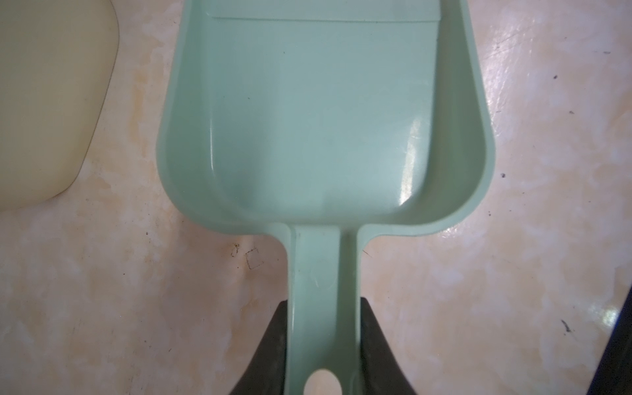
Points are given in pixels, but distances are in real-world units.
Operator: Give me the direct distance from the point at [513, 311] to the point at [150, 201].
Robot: 0.264 m
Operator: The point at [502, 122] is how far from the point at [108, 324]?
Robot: 0.325 m
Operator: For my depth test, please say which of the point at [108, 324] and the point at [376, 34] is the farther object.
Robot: the point at [108, 324]
